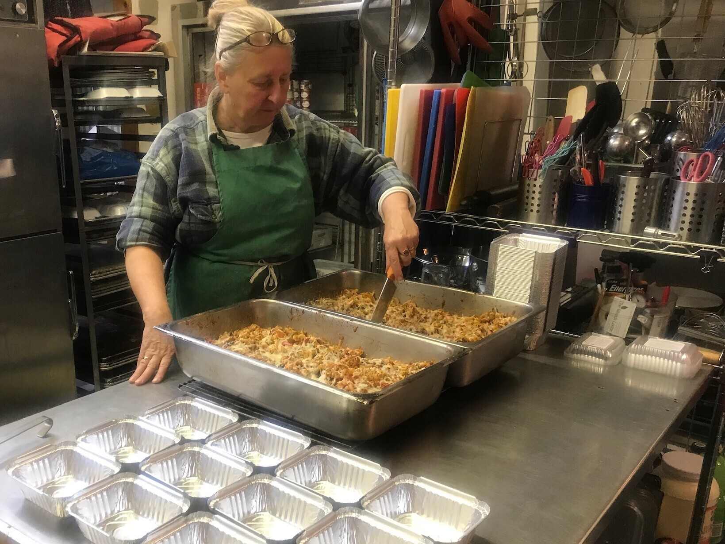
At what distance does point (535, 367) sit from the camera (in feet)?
4.82

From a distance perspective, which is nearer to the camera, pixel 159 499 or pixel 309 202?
pixel 159 499

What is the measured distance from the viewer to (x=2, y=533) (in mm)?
848

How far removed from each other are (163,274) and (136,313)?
174 centimetres

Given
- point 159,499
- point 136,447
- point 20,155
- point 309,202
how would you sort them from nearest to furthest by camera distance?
1. point 159,499
2. point 136,447
3. point 309,202
4. point 20,155

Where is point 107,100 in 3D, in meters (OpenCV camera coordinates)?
(-1.08, -0.72, 2.57)

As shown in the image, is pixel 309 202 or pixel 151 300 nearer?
pixel 151 300

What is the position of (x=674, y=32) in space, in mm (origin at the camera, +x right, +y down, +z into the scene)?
(1060, -814, 2066)

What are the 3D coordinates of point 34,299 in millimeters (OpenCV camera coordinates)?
(-1276, 108, 2363)

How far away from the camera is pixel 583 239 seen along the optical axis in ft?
4.98

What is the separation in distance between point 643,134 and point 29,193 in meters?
2.15

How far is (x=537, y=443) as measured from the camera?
1.13 m

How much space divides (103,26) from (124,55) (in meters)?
0.14

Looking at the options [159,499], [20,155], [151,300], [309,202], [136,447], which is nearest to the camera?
[159,499]

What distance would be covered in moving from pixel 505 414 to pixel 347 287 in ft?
2.11

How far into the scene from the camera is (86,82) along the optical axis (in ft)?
8.31

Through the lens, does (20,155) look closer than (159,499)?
No

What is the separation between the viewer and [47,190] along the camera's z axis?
2342 millimetres

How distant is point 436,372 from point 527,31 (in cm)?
161

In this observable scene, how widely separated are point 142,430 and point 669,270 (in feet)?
5.66

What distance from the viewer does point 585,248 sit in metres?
2.14

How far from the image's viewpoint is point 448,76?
2055 mm

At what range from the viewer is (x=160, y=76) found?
281cm
